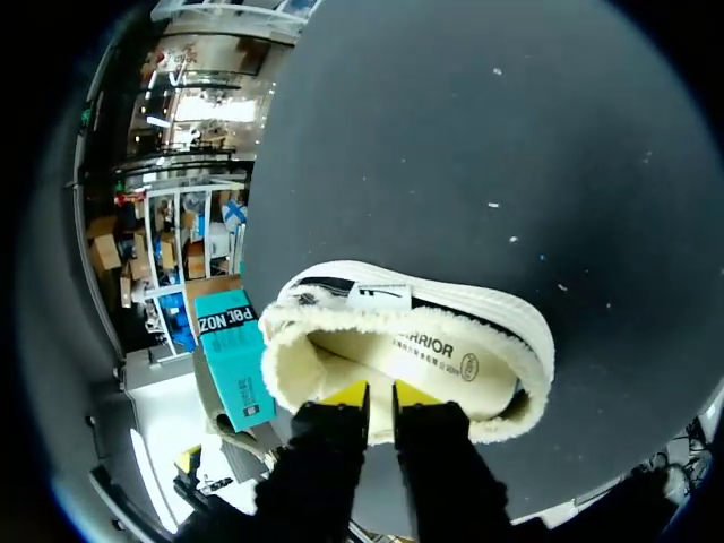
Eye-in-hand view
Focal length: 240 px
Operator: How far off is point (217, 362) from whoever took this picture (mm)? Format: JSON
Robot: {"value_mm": 373}
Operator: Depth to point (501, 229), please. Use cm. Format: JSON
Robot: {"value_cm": 12.0}
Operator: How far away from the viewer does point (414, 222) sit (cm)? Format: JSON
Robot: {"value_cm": 16.3}
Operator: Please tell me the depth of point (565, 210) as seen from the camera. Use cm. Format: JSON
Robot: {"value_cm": 9.1}
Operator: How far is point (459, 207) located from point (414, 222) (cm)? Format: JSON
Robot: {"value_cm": 3.7}
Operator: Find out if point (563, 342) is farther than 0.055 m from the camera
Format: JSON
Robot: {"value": true}
